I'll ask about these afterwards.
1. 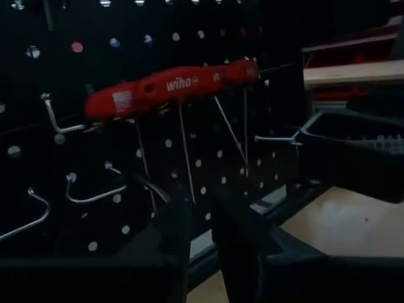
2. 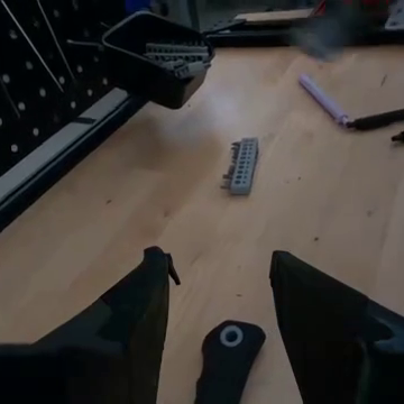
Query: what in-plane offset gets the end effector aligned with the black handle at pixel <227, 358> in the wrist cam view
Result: Right: 1.6 centimeters; down: 11.0 centimeters
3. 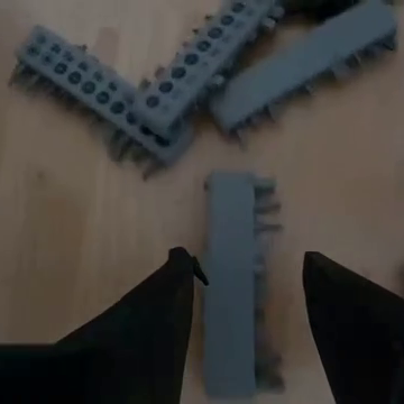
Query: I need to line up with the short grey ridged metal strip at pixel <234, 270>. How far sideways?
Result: Left: 0.2 centimeters
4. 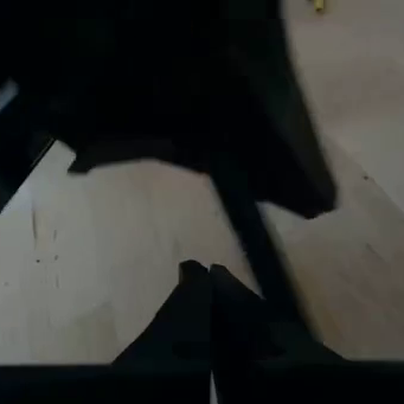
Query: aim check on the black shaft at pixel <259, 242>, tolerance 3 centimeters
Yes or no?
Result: Yes
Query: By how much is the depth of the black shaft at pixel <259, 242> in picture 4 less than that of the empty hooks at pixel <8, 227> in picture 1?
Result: 9.1 centimeters
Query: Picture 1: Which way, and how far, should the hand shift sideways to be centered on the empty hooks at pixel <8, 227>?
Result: Left: 13.1 centimeters
